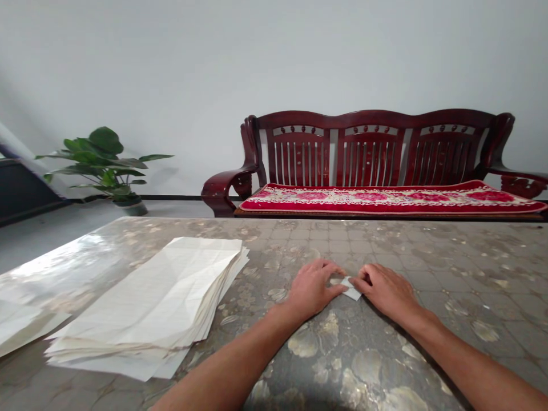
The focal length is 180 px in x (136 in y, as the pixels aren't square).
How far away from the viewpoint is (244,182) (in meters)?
1.22

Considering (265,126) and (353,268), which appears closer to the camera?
(353,268)

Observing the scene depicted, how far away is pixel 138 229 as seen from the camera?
0.72 m

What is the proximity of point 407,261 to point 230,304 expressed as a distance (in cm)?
39.9

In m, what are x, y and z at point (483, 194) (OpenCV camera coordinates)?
(1.293, -0.086, 0.846)

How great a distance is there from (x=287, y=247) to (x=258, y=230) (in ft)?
0.46

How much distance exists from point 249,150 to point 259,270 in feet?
3.82

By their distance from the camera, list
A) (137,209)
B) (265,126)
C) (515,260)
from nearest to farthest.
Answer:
1. (515,260)
2. (265,126)
3. (137,209)

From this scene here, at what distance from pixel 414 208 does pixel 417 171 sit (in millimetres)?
558

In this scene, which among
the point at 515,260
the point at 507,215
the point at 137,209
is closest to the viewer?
the point at 515,260

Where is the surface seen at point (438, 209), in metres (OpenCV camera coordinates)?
(0.817, 0.027, 0.737)

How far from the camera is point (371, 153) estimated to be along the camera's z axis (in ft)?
3.73

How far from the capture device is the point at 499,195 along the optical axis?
0.79 meters

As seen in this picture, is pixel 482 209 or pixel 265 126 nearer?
pixel 482 209

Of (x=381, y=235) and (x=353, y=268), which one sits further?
(x=381, y=235)

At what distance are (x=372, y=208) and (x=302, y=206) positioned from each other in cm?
36.2

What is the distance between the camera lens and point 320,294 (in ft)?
0.99

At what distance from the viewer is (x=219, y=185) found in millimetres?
974

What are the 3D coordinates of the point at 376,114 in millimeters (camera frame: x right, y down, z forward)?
(638, -771, 1004)

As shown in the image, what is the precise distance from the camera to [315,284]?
1.014ft

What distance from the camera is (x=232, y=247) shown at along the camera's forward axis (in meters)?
0.47

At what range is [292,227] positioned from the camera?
578 mm

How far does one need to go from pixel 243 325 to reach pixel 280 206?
0.69m
